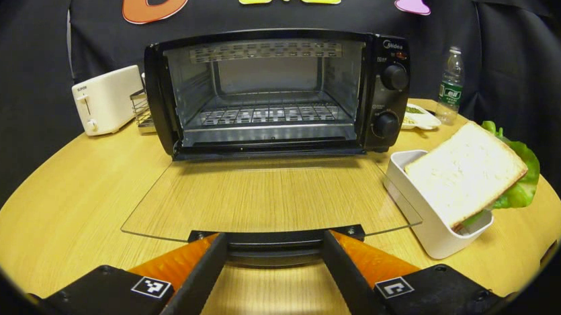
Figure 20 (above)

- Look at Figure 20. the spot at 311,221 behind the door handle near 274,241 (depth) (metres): 0.06
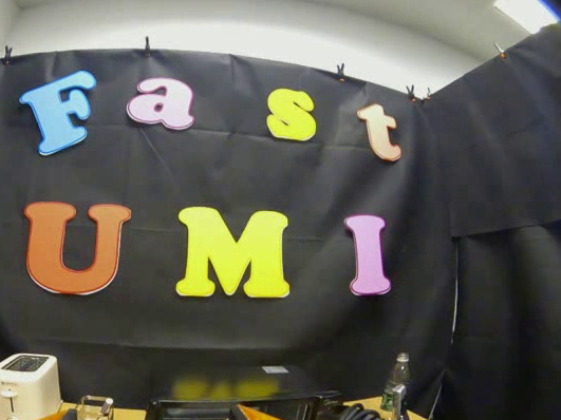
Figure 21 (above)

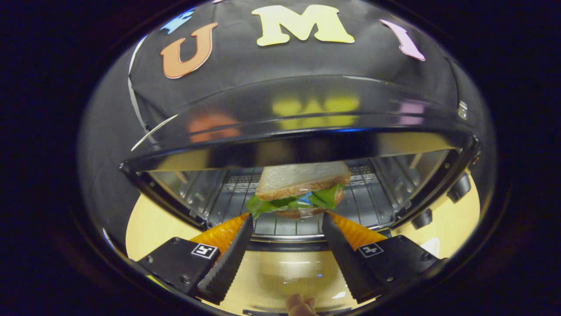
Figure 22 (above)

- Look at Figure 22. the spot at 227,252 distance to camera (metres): 0.07
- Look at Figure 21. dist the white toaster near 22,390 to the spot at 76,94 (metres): 1.04
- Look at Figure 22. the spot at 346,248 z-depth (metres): 0.07
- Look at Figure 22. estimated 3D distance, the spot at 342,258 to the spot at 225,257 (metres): 0.08
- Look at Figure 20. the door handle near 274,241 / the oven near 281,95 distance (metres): 0.35
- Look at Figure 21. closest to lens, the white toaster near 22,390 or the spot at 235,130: white toaster near 22,390
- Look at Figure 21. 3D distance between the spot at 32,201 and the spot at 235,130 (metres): 0.70
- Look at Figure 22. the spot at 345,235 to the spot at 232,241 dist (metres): 0.09
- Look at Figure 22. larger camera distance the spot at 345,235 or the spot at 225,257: spot at 345,235
